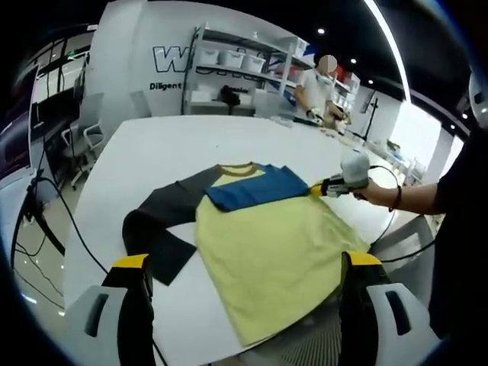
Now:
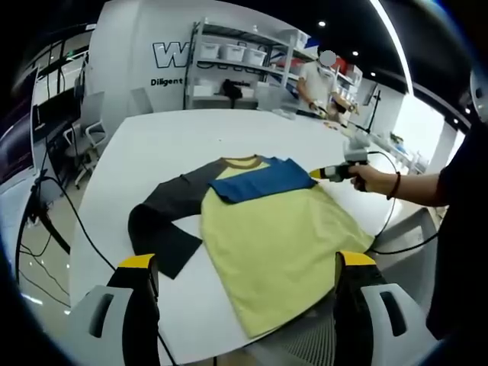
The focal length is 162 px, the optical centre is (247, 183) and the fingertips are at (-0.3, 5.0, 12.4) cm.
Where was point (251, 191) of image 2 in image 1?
[246, 198]
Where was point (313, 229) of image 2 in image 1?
[309, 237]
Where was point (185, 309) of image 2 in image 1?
[180, 315]
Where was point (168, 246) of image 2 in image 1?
[163, 253]
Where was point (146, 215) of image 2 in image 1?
[140, 221]
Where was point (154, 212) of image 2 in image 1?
[149, 218]
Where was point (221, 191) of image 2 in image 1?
[216, 198]
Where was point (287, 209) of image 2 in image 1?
[282, 217]
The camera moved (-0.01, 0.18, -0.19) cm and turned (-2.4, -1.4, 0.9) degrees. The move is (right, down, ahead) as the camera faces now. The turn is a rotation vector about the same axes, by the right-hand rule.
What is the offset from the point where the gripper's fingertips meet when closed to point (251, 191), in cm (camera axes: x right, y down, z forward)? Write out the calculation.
Same point in image 1: (246, 198)
Lens distortion: small
Corrected for the turn = (246, 198) rotated by (2.4, 1.4, -0.9) degrees = (250, 191)
Shift in x = 250 - 251 = -1 px, too small to triangulate
Depth by eye ≈ 38.5 cm
Right of the camera ≈ 0.8 cm
Down from the camera ≈ 1.9 cm
Offset = (right, down, depth) - fingertips = (0.8, 1.9, 38.5) - (-0.3, 5.0, 12.4) = (1.1, -3.1, 26.1) cm
Between the fingers? no
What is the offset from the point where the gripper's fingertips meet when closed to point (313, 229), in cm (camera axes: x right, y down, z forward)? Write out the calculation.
Same point in image 1: (309, 237)
Lens distortion: small
Corrected for the turn = (309, 237) rotated by (2.4, 1.4, -0.9) degrees = (314, 229)
Shift in x = 314 - 313 = 1 px, too small to triangulate
Depth by eye ≈ 32.1 cm
Right of the camera ≈ 14.3 cm
Down from the camera ≈ 10.0 cm
Offset = (right, down, depth) - fingertips = (14.3, 10.0, 32.1) - (-0.3, 5.0, 12.4) = (14.6, 5.0, 19.7) cm
Between the fingers? no
